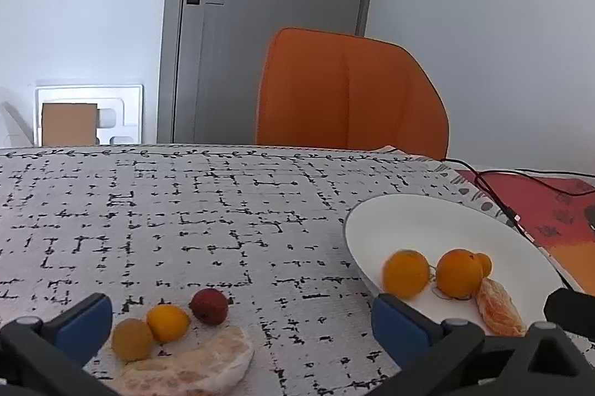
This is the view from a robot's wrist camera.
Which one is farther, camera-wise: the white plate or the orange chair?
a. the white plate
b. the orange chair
b. the orange chair
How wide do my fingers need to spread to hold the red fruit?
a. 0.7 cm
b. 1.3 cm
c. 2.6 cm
c. 2.6 cm
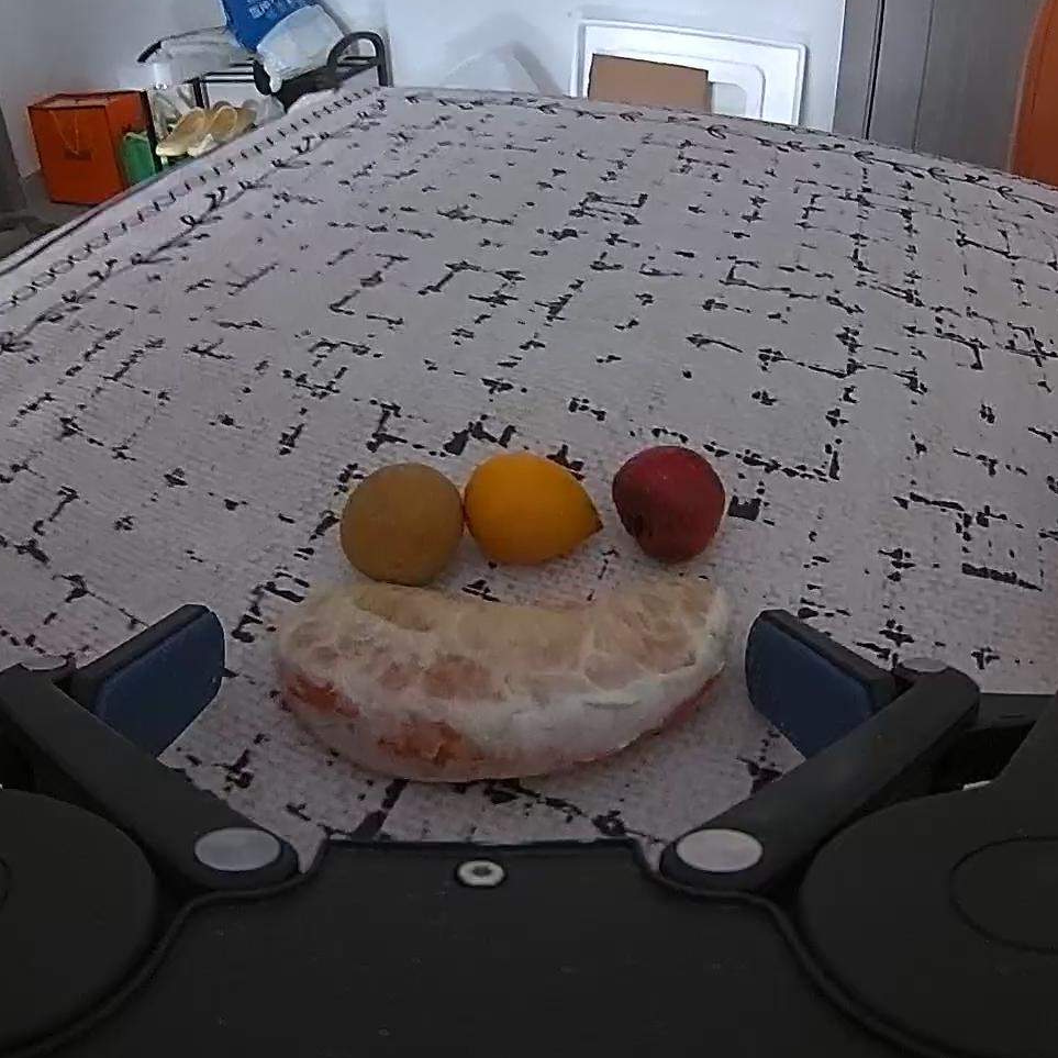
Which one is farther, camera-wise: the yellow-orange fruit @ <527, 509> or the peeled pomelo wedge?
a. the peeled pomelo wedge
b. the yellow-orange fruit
b. the yellow-orange fruit
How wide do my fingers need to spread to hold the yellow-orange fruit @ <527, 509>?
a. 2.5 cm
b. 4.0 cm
a. 2.5 cm
